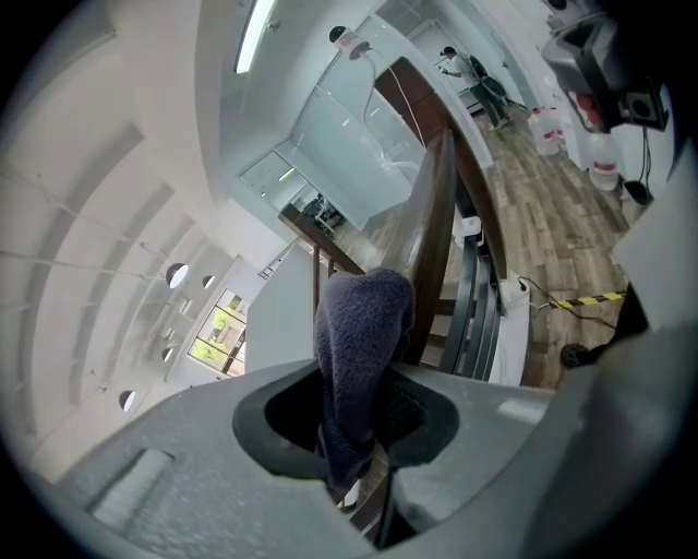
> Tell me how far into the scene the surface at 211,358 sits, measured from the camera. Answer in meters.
The depth is 4.445 m.
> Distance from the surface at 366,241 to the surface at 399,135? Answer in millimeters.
About 1865 mm apart.
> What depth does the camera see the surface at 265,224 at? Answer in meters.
Its depth is about 2.345 m.
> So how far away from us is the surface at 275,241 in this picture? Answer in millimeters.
It's roughly 2652 mm from the lens.
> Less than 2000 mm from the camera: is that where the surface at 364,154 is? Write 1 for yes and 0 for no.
0
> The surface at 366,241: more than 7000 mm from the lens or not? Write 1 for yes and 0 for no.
0
